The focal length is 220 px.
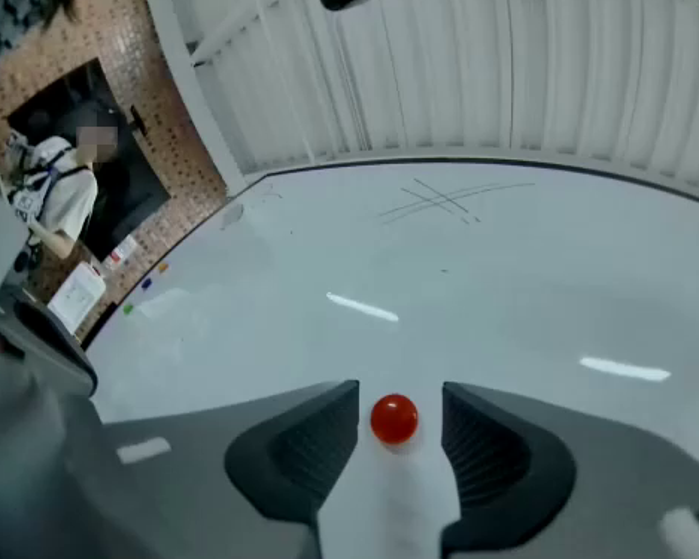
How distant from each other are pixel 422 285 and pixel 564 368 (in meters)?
0.13

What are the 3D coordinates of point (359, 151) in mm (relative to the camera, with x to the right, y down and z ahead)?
(53, -1050, 1700)

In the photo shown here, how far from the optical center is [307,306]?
22.2cm

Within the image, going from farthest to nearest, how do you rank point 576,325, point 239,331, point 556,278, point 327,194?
1. point 327,194
2. point 239,331
3. point 556,278
4. point 576,325

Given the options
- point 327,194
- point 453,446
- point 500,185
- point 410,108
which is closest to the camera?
point 453,446

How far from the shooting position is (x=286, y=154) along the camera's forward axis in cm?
210.8

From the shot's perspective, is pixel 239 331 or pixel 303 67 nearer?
pixel 239 331

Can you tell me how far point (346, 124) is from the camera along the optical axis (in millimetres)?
1588

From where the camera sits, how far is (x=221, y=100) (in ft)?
6.35

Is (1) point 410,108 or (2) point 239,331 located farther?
(1) point 410,108

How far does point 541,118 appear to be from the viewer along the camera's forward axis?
33.63 inches

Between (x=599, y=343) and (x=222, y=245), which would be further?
(x=222, y=245)

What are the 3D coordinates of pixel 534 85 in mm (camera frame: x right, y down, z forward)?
(1004, -1142, 754)

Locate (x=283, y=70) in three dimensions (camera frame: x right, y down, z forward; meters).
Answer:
(-0.638, -1.705, 1.476)

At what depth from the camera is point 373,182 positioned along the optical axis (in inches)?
15.15

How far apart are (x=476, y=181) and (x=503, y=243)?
0.513 feet

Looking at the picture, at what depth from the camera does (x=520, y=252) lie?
0.17 m

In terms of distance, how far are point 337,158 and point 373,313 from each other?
1.87 m

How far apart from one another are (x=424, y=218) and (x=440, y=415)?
21.7cm

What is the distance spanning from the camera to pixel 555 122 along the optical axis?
818 mm

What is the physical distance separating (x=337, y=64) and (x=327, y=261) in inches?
72.41

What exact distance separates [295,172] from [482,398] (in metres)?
0.66

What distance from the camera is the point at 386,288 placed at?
0.20m
